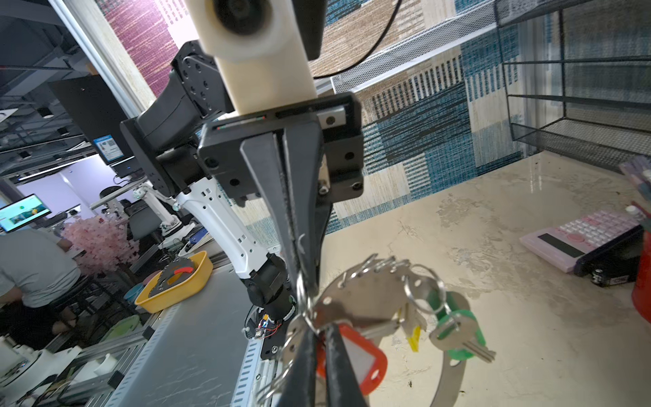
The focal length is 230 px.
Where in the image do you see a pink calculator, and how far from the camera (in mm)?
[585,239], 371 mm

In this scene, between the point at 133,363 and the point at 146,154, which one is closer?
the point at 146,154

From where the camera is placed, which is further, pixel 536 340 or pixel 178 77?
pixel 536 340

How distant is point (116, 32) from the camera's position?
1.926ft

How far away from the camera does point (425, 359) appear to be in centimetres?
34.8

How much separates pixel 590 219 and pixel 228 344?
0.76 meters

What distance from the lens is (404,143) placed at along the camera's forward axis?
0.69m

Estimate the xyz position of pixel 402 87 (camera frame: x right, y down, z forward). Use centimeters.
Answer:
(22.1, -29.1, 62.7)

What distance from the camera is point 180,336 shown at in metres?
0.63

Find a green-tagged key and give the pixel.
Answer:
[458, 338]

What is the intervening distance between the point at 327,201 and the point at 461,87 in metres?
0.67

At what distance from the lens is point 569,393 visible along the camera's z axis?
0.853 feet

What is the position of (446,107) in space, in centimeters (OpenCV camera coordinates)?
(35.2, -24.8, 64.6)

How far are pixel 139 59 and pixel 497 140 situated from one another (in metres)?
1.03

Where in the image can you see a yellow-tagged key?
(415, 338)

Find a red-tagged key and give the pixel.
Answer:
[363, 360]

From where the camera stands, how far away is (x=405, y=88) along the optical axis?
0.63 meters

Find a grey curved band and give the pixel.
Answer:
(366,299)

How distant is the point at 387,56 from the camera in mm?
558

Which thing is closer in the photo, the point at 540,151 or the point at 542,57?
the point at 542,57

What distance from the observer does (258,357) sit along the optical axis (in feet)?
1.55

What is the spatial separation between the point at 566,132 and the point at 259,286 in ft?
2.56
